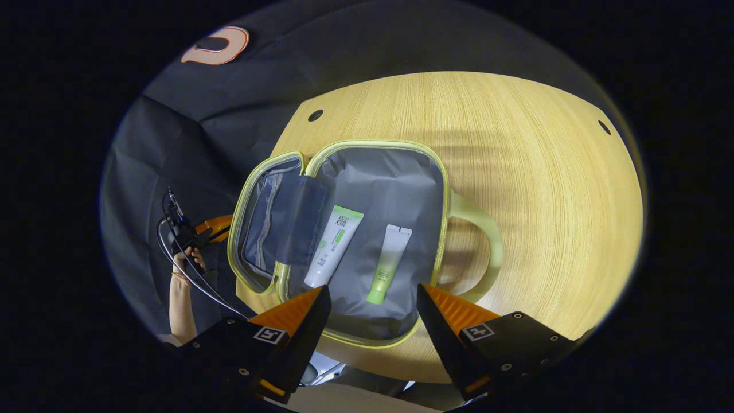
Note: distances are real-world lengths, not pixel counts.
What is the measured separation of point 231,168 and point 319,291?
3.003ft

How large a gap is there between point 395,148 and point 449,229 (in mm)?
150

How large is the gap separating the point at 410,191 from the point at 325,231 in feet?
0.491

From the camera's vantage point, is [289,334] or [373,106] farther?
[373,106]

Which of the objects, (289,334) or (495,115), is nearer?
(289,334)

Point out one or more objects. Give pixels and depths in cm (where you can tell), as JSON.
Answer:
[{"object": "suitcase", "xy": [378, 178], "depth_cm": 29.9}, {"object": "counter", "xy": [533, 189]}, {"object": "lid", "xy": [269, 229], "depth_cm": 36.1}]

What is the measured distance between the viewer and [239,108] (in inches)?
16.75

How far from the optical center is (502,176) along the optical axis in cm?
22.4

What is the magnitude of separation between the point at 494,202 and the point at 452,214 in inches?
3.17

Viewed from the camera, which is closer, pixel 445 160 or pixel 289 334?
pixel 289 334

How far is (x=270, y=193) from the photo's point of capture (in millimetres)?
384

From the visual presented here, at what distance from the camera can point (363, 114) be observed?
0.377 metres

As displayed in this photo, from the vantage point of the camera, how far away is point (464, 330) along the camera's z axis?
65mm

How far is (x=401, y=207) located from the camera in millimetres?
268

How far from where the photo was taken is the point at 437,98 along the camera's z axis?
0.310m

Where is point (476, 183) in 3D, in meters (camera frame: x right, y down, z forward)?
(0.165, -0.049, 0.241)

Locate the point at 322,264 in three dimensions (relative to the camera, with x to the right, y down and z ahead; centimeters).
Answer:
(-7.0, 9.1, 26.5)

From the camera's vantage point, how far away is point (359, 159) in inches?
11.47
